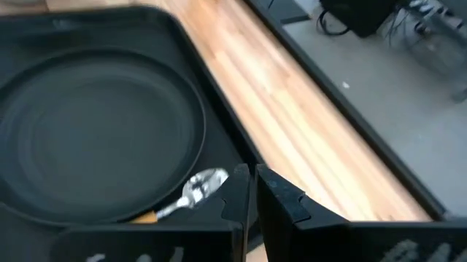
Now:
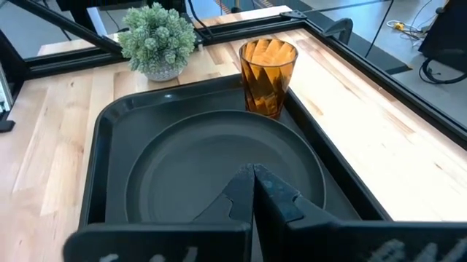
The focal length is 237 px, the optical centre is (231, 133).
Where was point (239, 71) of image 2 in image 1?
[129, 1]
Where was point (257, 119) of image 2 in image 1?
[145, 60]
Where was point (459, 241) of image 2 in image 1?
on the gripper
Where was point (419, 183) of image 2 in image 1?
[286, 119]
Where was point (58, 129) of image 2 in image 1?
out of view
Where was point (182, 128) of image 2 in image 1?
[51, 67]
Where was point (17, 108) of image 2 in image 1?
out of view
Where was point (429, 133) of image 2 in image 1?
[301, 78]
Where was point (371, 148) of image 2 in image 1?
[254, 91]
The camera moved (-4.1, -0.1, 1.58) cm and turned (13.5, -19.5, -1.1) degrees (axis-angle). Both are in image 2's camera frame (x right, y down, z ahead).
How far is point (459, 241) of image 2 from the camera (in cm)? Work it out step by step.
Same point in image 1: it moves with the camera, so can't triangulate
Estimated depth ≈ 3.4 cm
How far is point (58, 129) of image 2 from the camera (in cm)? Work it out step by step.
Same point in image 1: out of view, so can't triangulate
Estimated depth ≈ 42.9 cm
